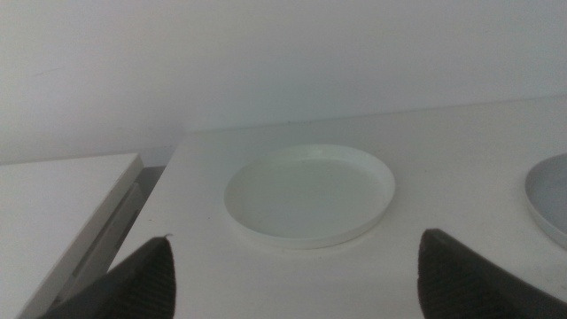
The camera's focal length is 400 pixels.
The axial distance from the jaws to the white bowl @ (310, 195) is 12.0 in.
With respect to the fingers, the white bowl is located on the right.
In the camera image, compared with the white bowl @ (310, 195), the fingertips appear lower.
